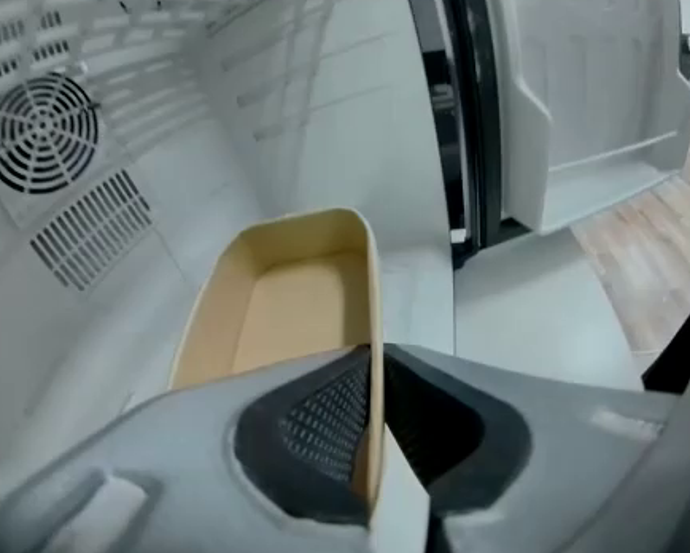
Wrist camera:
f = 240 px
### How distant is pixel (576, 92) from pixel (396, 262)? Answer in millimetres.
281 mm.

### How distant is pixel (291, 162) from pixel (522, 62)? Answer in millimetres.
255 mm.

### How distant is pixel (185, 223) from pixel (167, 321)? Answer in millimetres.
86 mm.

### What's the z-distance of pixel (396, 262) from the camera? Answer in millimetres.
273 mm.

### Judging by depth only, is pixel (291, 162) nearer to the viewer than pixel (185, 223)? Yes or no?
No.

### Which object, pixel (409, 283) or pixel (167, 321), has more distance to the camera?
Pixel (409, 283).

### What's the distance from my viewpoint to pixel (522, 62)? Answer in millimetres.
121 mm.

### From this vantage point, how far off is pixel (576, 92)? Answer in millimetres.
130 mm.

